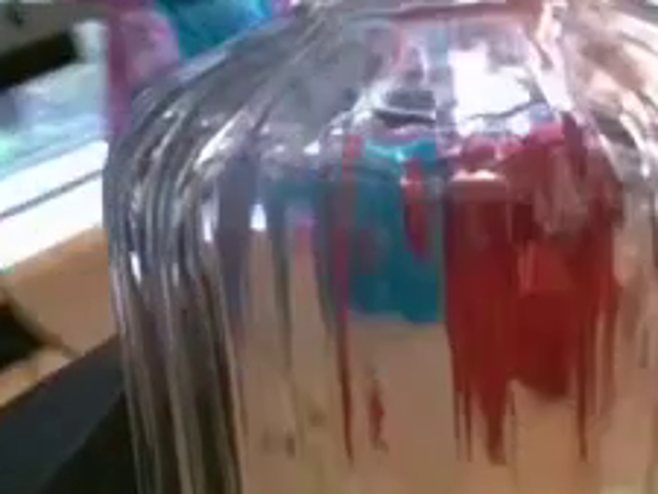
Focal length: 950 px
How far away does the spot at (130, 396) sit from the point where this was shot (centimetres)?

approx. 8.7 cm

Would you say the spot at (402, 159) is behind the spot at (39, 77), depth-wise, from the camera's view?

no

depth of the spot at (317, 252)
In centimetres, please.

approx. 7.5 cm

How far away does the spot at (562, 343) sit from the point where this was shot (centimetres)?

approx. 7.5 cm

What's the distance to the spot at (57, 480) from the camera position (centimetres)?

approx. 7.5 cm

